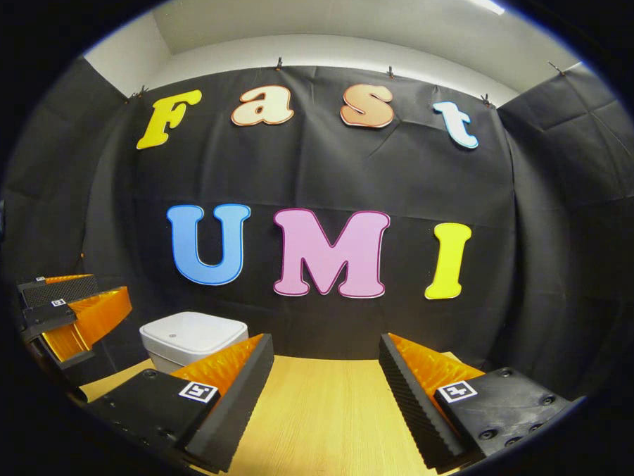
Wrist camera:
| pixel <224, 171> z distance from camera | 0.81 m |
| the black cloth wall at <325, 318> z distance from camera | 0.85 m |
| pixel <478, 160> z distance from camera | 0.79 m |
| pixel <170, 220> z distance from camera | 0.82 m |
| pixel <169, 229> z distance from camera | 0.82 m |
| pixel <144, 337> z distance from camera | 0.39 m |
